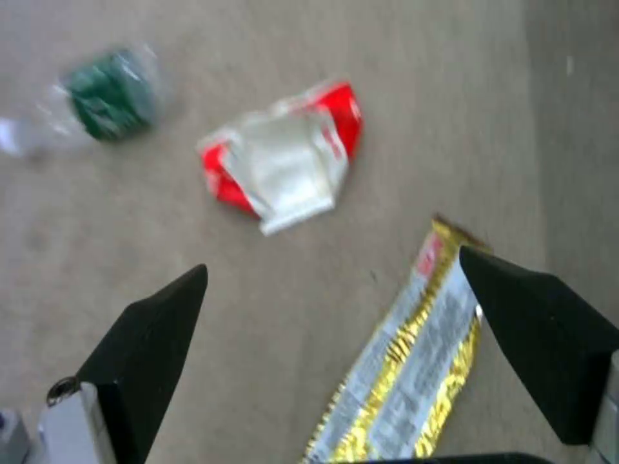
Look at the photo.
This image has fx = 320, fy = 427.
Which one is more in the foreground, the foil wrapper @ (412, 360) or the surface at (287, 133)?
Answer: The foil wrapper @ (412, 360)
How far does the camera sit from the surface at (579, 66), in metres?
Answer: 0.324 m
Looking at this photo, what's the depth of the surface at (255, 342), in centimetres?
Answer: 26.1 cm
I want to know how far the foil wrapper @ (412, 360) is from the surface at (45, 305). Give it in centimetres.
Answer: 32.4 cm
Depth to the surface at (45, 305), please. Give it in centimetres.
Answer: 28.9 cm
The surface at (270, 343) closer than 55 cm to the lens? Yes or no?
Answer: Yes
